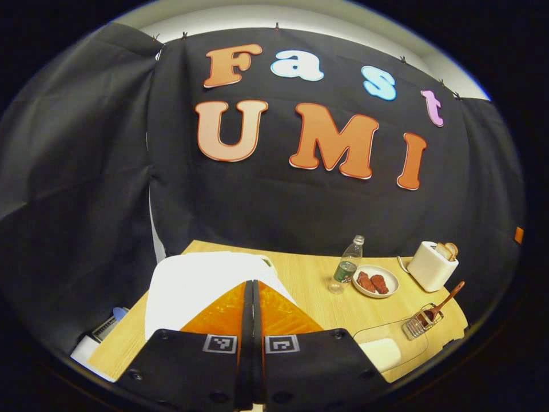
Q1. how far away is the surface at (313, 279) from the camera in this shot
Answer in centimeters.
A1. 58.6 cm.

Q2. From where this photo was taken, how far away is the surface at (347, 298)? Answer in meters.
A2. 0.483 m.

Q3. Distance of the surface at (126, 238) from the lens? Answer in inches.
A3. 25.3 in.

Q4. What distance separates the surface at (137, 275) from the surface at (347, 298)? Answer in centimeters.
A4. 98.5 cm.

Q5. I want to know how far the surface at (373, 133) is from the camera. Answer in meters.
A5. 0.650 m.

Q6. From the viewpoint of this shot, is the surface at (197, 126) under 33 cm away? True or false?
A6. False.

